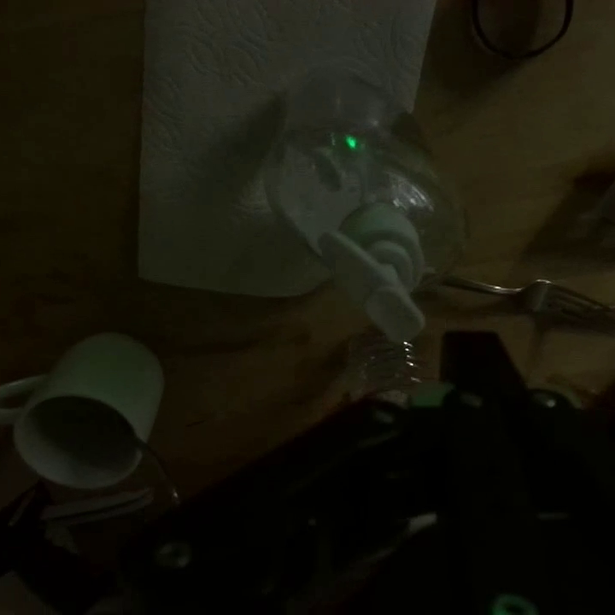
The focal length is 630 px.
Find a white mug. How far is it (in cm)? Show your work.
Pixel: (85, 417)
Opposite edges: (56, 364), (118, 481)
Span in the image = √((118 - 56)² + (481 - 364)²) = 132 px
True span ≈ 9.1 cm
Depth = focal length · true span / span in the image = 630 · 9.1 / 132 = 43.4 cm
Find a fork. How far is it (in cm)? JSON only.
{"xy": [544, 297], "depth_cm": 49.3}
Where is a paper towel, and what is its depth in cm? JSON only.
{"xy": [230, 48], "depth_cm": 39.1}
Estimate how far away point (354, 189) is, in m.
0.249
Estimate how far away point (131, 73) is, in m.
0.397
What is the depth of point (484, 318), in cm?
50.3
